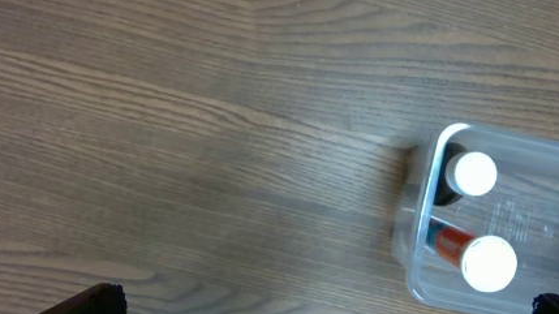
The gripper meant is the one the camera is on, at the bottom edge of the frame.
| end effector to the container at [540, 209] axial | 27.5 cm |
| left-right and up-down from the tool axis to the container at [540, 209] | right 20.7 cm, down 15.1 cm |
